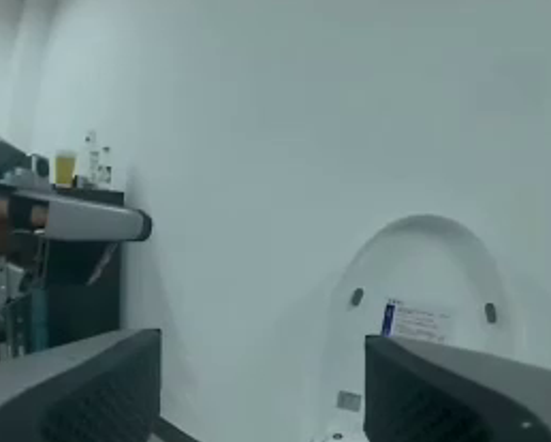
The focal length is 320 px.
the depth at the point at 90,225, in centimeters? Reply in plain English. The depth of the point at 90,225 is 23.0 cm.
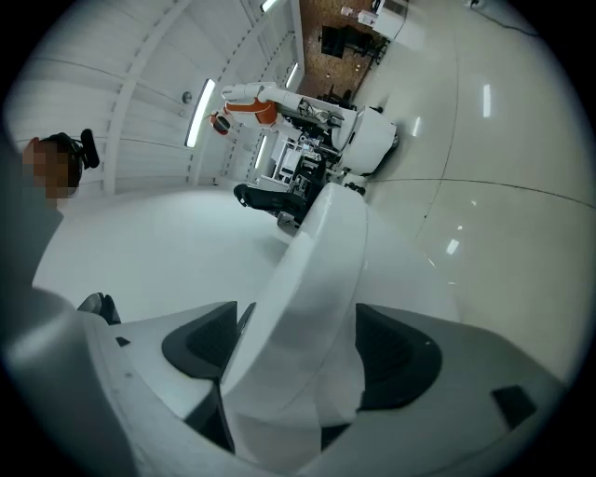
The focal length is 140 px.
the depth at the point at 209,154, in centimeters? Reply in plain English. The depth of the point at 209,154 is 275.1 cm.
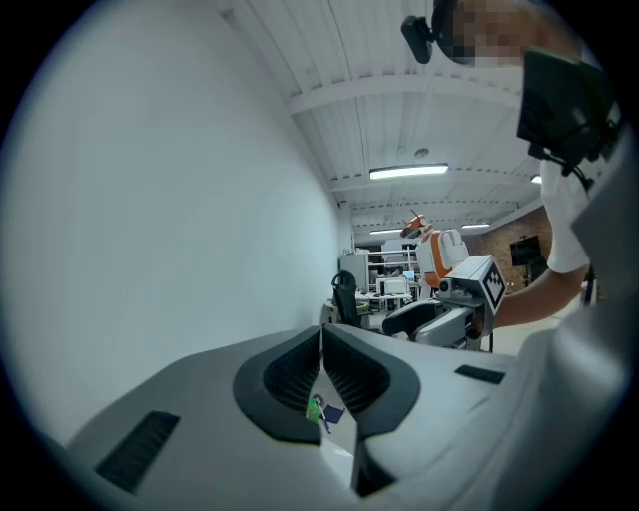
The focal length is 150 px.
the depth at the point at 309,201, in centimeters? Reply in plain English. The depth of the point at 309,201 is 172.5 cm.
